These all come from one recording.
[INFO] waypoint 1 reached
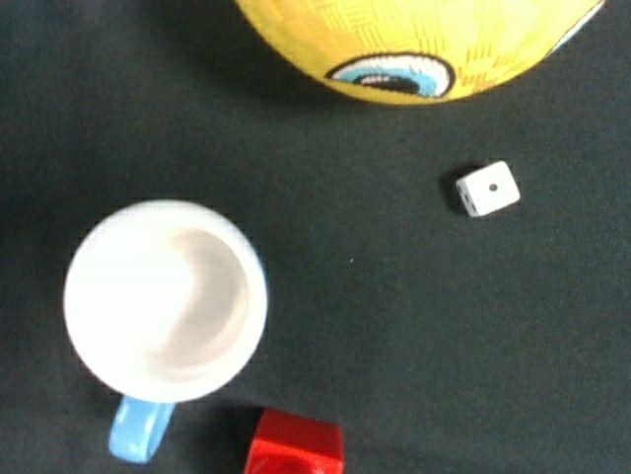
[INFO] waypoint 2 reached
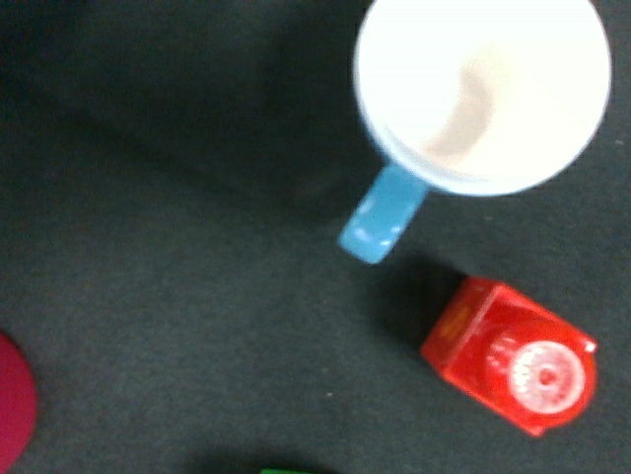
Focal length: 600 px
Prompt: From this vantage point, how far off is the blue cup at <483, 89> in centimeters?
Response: Maybe 19.5 cm.

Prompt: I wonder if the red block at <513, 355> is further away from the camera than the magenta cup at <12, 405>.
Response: No

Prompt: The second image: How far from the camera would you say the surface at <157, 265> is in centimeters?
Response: The depth is 20.7 cm.

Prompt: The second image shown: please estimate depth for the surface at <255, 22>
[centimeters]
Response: Around 20.6 cm.

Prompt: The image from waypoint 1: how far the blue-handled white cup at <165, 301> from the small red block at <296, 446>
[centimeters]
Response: About 7.2 cm.

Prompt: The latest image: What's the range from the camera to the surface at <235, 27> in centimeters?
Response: The camera is 20.6 cm from the surface at <235, 27>.

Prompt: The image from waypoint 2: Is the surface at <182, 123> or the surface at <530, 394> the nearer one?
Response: The surface at <530, 394>.

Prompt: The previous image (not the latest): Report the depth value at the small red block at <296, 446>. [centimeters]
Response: Around 20.3 cm.

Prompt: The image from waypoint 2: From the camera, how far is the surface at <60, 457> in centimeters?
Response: It's about 20.7 cm away.

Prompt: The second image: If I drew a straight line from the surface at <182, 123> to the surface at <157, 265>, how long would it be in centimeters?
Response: About 4.9 cm, straight-line.

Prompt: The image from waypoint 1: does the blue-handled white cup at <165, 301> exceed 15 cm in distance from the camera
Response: Yes

